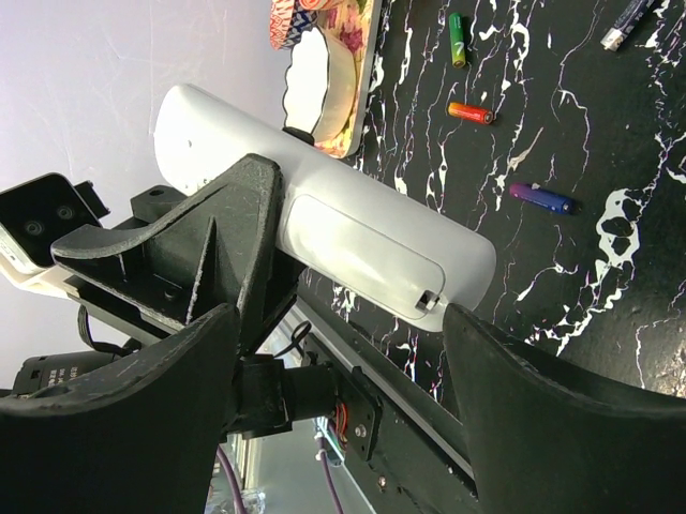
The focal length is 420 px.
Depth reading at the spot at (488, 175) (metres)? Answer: around 0.321 m
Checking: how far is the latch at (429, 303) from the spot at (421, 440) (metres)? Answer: around 0.285 m
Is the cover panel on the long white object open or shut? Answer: The cover panel is shut.
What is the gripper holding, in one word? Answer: Remote
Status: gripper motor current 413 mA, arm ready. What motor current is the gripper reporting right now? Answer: 413 mA
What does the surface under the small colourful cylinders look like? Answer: Black with white marble-like veins
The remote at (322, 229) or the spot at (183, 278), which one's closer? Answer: the remote at (322, 229)
